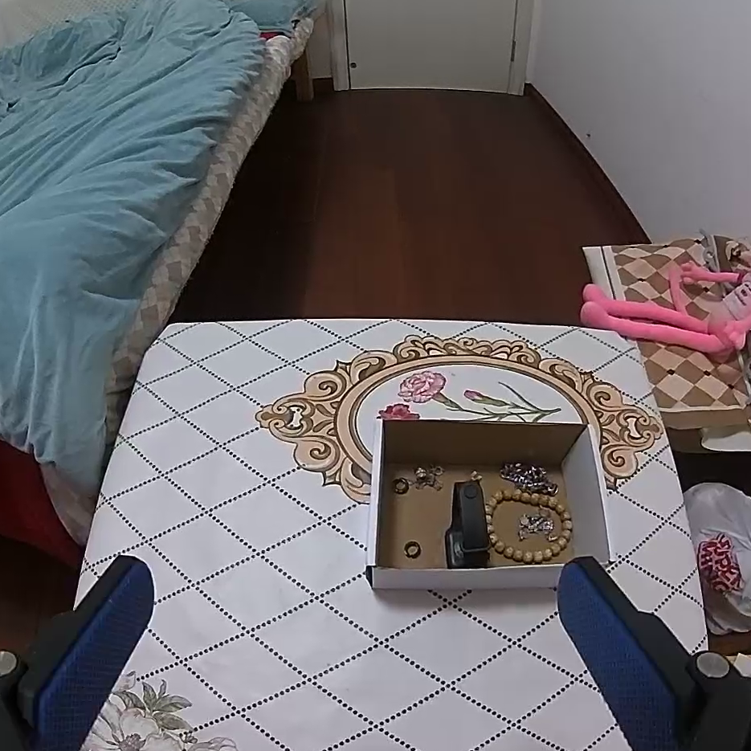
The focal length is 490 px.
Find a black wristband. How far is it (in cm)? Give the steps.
Location: (467, 525)
Opposite edges: (467, 480), (467, 569)
Apparent span = 569 - 480 = 89 px
Actual span ≈ 6.9 cm
Distance from the camera = focal length * actual span / apparent span = 490 * 6.9 / 89 = 38.0 cm
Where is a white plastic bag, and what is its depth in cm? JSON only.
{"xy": [735, 561], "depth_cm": 59.6}
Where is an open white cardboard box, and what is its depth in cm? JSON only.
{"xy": [590, 481], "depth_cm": 36.2}
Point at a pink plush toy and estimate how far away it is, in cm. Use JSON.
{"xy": [744, 299], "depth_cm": 69.4}
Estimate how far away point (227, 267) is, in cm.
129.3
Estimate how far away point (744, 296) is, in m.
0.69
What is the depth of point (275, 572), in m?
0.40
